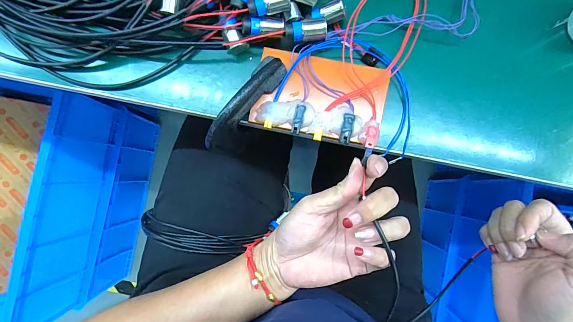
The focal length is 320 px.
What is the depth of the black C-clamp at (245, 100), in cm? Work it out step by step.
Edge pixels: (275, 57), (216, 149)
Physical span ≈ 9.5 cm
Apparent span = √((275 − 216)² + (149 − 57)²) = 109 px
Distance from the camera = focal length × physical span ÷ apparent span = 320 × 9.5 ÷ 109 = 27.9 cm
